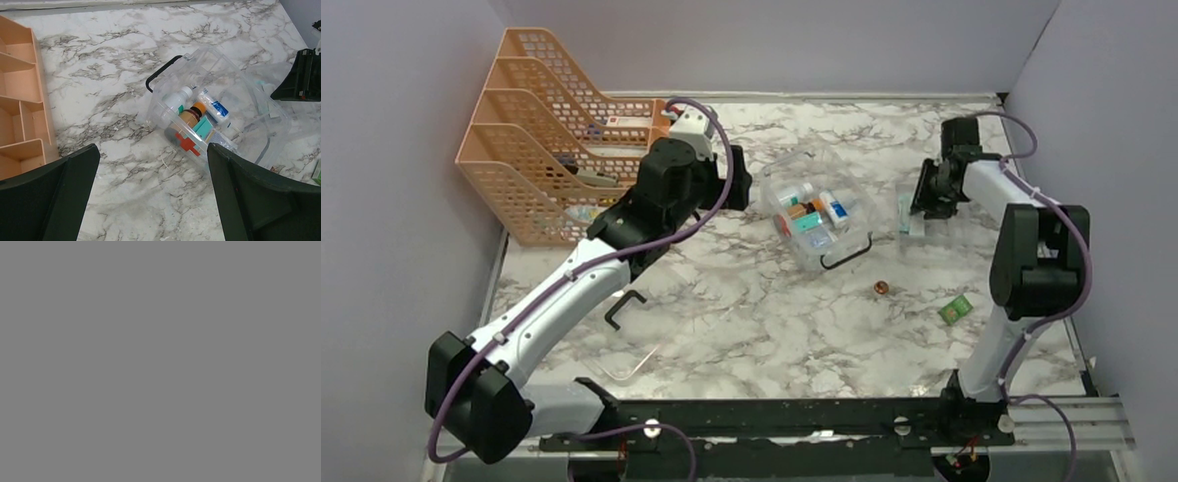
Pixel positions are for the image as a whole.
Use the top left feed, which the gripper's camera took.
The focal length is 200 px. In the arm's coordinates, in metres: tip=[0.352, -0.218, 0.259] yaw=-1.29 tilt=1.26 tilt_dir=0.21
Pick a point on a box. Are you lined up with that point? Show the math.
Box: at (188, 144)
Spot straight below the gripper: (130, 179)
Gap right in the image ≈ 0.092 m
Gap up in the image ≈ 0.053 m
Image right, in the arm's axes = (cos(yaw), sin(yaw)) = (cos(-1.29), sin(-1.29)) = (0.277, -0.961)
Image up, in the arm's axes = (-sin(yaw), cos(yaw)) = (0.961, 0.277)
Move = gap right × image right + gap up × image up = 0.092 × (0.277, -0.961) + 0.053 × (0.961, 0.277) = (0.076, -0.074) m
Goal = tip + move = (0.352, -0.218) + (0.076, -0.074) = (0.428, -0.292) m
Distance to move = √(0.076² + (-0.074)²) = 0.106 m
Lined up (within 0.02 m)? 0.106 ≥ 0.02, so no
